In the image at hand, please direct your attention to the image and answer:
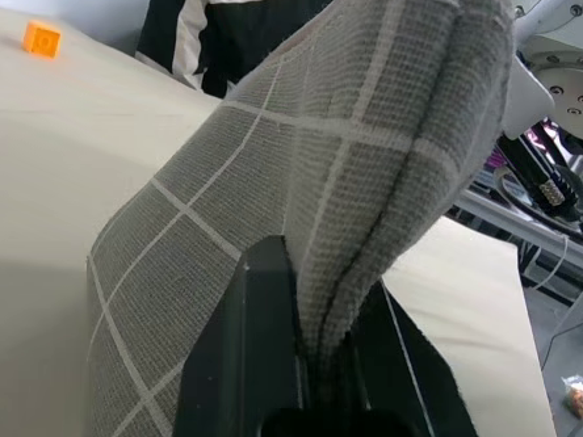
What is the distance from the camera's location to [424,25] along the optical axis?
0.070m

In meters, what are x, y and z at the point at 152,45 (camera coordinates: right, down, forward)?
(-0.225, -0.282, 0.828)

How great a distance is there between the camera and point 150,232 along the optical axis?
0.151 m

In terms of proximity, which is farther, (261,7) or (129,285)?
(261,7)

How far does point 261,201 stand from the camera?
0.397 ft

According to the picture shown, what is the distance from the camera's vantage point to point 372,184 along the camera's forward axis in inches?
2.63

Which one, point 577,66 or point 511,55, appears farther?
point 577,66

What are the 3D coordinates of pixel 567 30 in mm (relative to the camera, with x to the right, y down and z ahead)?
(105, -72, 203)

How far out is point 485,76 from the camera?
0.230ft

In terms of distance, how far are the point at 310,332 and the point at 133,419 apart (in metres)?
0.059

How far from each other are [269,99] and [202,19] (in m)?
0.758

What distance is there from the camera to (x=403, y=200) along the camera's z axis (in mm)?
67

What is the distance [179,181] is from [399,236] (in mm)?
102

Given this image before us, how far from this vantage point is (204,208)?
13.7 cm

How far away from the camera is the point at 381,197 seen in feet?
0.219

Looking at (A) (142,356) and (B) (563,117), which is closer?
(A) (142,356)

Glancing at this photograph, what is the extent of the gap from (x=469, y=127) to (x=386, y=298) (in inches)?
0.98

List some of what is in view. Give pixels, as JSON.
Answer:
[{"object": "flat grey plaid fabric pouch", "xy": [300, 208]}]
